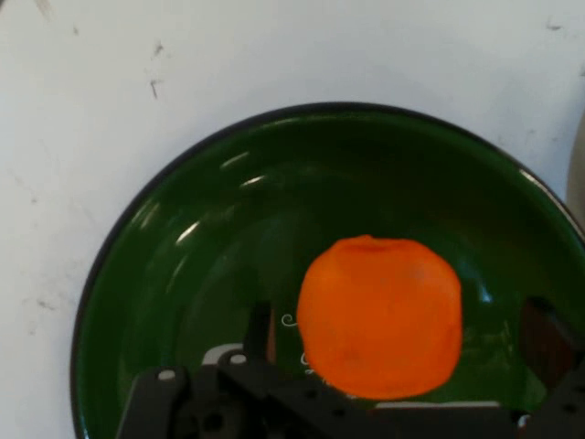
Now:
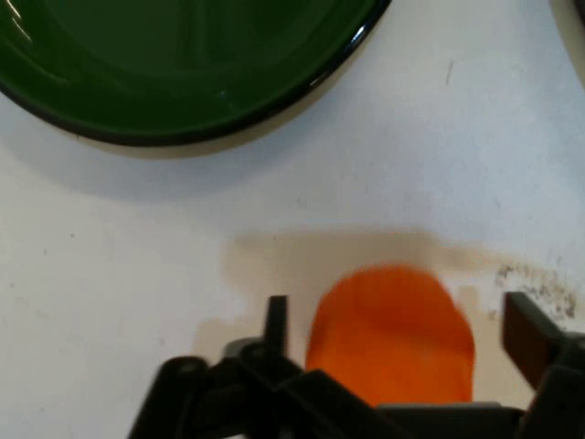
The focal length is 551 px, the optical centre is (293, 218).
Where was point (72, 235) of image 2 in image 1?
out of view
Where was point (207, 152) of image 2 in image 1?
out of view
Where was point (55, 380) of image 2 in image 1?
out of view
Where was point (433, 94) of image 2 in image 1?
out of view
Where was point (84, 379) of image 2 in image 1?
out of view
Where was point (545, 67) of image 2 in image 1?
out of view
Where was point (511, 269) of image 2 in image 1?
out of view
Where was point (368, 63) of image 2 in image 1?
out of view
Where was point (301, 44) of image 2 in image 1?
out of view
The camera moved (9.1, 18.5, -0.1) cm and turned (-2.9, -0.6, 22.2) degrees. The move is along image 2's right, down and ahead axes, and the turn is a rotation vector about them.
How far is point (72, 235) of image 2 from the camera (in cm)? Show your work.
Match in image 1: out of view, so can't triangulate
Estimated depth ≈ 26.8 cm
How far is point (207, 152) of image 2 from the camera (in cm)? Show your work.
Match in image 1: out of view, so can't triangulate
Estimated depth ≈ 25.5 cm
